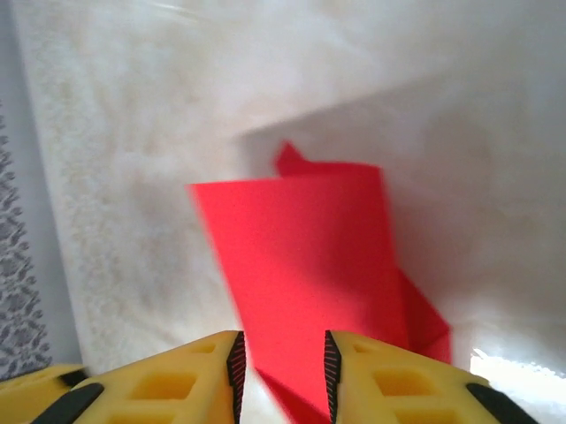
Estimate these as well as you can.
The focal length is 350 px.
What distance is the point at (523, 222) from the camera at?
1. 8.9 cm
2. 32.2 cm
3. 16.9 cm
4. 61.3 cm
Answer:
1. 8.9 cm
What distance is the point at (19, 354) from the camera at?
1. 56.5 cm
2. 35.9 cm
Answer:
1. 56.5 cm
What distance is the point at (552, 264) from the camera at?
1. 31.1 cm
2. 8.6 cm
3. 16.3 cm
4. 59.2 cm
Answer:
2. 8.6 cm
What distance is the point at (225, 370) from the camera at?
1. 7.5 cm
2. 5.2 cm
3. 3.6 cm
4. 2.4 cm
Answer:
1. 7.5 cm
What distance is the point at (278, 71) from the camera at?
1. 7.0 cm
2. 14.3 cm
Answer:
2. 14.3 cm
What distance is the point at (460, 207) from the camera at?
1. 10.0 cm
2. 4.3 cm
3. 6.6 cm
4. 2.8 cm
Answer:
1. 10.0 cm
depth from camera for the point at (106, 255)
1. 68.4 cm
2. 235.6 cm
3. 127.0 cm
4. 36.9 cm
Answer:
4. 36.9 cm
